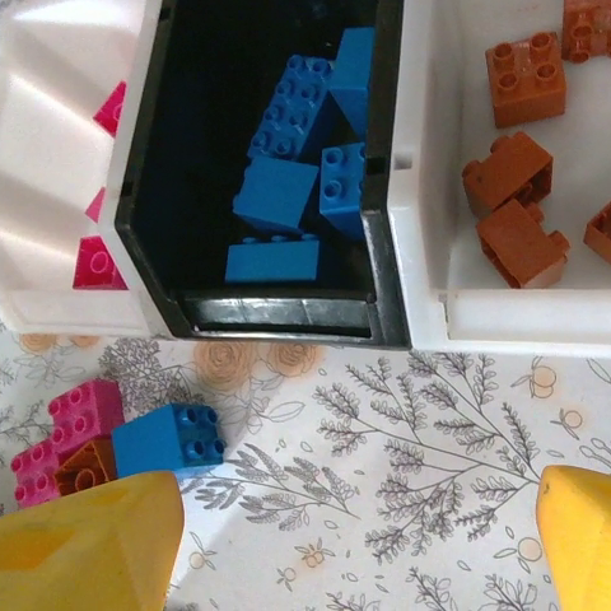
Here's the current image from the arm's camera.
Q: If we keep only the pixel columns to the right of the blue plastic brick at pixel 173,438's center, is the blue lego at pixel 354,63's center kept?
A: yes
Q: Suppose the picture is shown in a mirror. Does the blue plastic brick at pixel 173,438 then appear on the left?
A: no
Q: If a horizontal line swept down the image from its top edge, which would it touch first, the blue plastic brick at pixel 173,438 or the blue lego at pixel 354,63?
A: the blue lego
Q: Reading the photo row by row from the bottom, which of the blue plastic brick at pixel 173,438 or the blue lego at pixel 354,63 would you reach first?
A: the blue plastic brick
